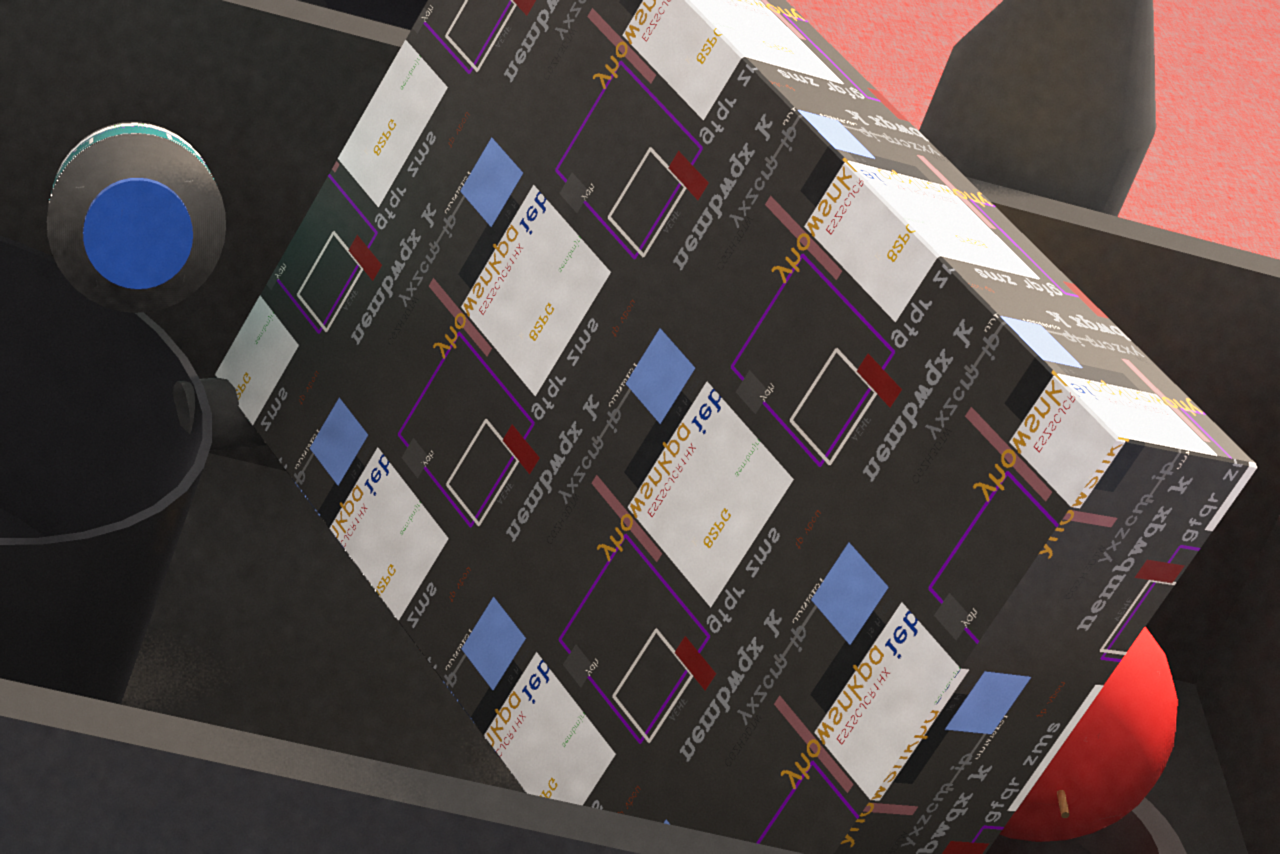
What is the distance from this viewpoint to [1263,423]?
1287 mm

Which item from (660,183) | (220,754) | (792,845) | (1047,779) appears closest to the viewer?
(220,754)

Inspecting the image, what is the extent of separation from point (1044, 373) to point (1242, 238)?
3.02 m

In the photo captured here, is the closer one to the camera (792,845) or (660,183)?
(792,845)

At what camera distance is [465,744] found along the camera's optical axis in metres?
1.18

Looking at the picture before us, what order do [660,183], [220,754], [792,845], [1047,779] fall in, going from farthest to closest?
[1047,779] > [660,183] > [792,845] > [220,754]

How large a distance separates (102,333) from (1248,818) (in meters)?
0.43

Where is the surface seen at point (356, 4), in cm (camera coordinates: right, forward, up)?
(-18.9, 246.8, 28.1)

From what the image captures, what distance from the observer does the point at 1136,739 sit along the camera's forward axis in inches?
45.35

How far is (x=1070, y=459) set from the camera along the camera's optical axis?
2.925 ft

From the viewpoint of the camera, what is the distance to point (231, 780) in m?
0.86

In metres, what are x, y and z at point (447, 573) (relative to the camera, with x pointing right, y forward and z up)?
(-0.054, 1.044, -0.041)

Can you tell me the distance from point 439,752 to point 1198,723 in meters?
0.31

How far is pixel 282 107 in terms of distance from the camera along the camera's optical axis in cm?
119.6

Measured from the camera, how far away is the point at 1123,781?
1.16 m

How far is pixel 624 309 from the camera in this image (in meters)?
1.01

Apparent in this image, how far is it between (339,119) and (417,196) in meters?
0.14

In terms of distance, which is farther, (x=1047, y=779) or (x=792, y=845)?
(x=1047, y=779)

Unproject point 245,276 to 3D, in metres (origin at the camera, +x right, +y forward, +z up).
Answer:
(-0.131, 1.229, 0.050)

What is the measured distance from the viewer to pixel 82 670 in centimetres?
107.5

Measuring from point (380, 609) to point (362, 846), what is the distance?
1.166 feet

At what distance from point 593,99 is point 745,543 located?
0.464ft
